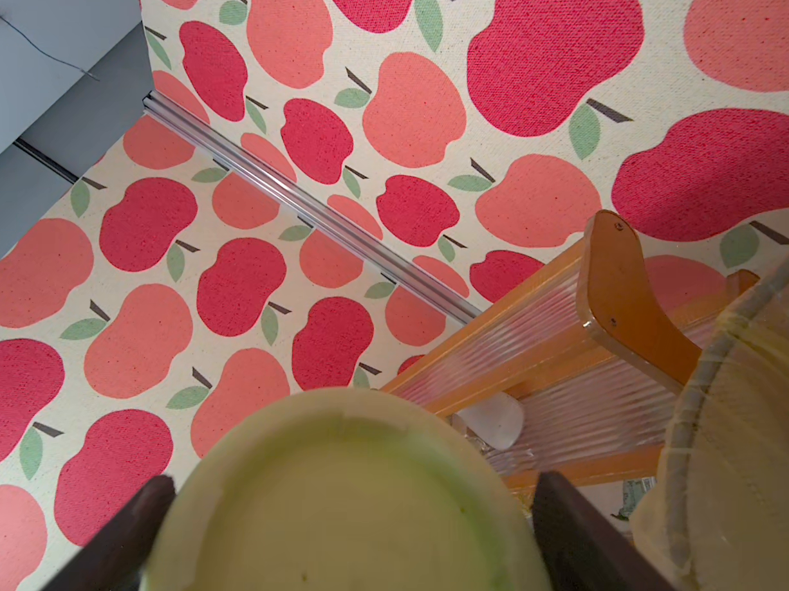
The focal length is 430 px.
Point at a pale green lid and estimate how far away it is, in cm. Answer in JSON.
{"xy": [344, 534], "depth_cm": 8.6}
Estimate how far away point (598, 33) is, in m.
0.388
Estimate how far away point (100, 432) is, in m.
0.692
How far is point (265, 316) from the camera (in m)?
0.814
